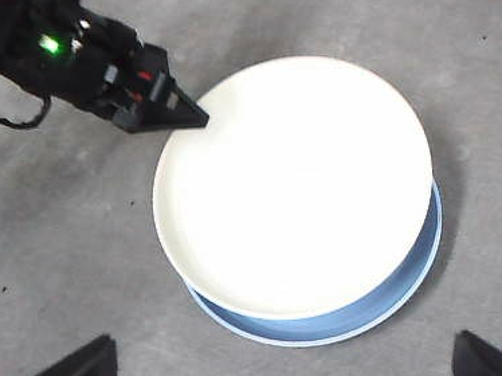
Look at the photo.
the white plate seen at 290,184 est. width	7.3 inches
estimated depth of the blue plate seen at 375,310	16.1 inches
the white plate seen at 290,184 z distance from camera	17.0 inches
